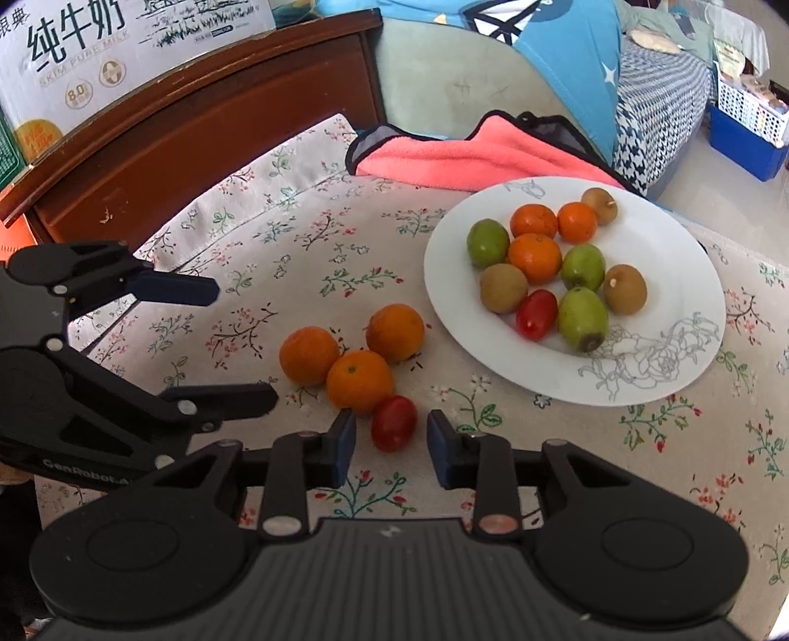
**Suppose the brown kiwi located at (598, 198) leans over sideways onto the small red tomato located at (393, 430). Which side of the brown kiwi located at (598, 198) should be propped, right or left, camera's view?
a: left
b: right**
a

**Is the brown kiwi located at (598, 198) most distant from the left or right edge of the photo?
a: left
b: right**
a

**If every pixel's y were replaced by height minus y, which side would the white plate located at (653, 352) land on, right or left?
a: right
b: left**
a

